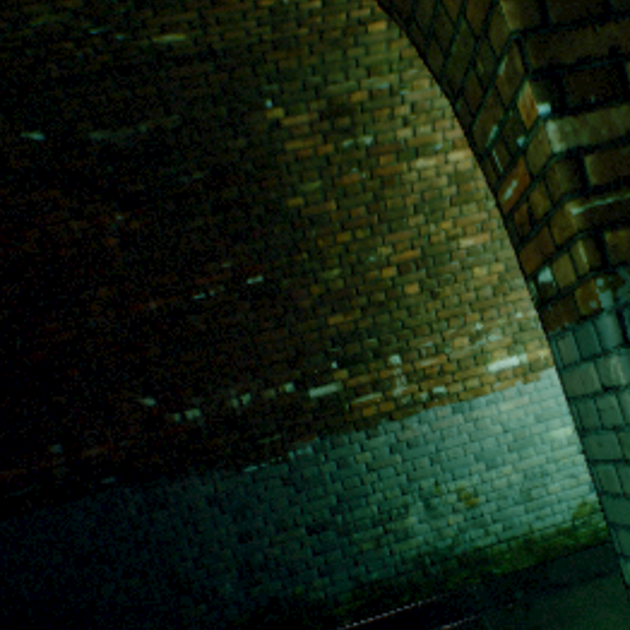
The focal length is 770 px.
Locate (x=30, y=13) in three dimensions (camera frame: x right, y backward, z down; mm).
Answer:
(-1391, -4530, -1501)

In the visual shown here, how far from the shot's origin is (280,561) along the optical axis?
21.1 ft

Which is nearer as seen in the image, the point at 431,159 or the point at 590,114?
the point at 590,114

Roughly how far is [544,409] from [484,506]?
1.02 m

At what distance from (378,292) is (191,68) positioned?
7.39ft

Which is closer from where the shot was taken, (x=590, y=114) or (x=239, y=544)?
(x=590, y=114)

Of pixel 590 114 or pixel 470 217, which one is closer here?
pixel 590 114

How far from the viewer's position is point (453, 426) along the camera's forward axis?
6.60 metres

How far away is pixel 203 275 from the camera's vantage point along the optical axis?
21.4 ft

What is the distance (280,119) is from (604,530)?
4363mm

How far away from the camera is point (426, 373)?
6664 mm

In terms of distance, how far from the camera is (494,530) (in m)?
6.44

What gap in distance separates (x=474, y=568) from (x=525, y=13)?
552cm

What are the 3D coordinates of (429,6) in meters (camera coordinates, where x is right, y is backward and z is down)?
(0.33, -2.19, -0.83)

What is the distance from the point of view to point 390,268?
665 cm

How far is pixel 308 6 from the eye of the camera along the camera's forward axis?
16.2 ft

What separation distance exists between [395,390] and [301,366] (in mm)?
822

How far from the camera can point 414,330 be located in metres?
6.70

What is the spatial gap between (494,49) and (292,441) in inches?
199

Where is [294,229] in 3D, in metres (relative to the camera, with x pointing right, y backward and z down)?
(-0.12, -6.46, -0.65)

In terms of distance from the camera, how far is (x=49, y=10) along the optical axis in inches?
179
